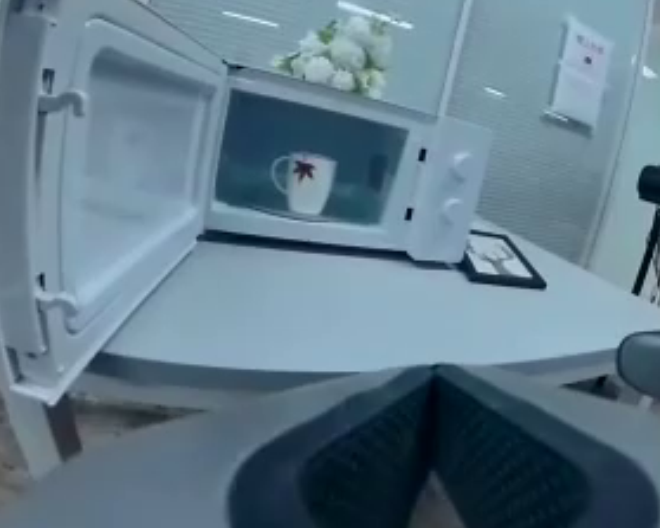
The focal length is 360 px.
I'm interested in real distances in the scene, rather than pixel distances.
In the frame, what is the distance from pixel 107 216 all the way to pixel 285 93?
0.317m

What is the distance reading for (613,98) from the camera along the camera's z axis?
50.04 inches

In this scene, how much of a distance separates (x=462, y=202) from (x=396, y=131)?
162 millimetres

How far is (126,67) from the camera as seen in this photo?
0.729ft

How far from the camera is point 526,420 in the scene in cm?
7.2

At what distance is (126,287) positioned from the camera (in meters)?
0.305

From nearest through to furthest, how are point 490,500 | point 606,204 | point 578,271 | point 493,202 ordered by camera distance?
point 490,500 → point 578,271 → point 493,202 → point 606,204

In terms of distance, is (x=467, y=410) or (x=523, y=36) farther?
(x=523, y=36)

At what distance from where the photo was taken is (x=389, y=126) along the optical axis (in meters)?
0.532

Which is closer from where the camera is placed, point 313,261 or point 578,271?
point 313,261

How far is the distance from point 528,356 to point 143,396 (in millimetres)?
387

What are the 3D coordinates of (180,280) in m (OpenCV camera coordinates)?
(-0.169, 0.021, 0.414)

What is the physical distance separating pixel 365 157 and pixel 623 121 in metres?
1.719

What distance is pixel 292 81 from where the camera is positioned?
1.556ft

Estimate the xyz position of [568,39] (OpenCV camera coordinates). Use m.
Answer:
(1.014, -0.978, 1.122)

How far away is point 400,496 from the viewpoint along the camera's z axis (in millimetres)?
98

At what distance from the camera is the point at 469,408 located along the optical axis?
0.292 ft

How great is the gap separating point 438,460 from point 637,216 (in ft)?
7.593

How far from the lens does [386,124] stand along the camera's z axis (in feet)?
1.706

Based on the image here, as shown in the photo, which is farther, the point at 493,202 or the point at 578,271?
the point at 493,202

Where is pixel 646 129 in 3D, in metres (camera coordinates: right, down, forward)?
(1.781, -0.722, 1.409)

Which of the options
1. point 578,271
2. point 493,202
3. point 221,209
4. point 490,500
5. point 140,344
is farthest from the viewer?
point 493,202

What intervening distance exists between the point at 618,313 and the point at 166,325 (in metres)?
0.659
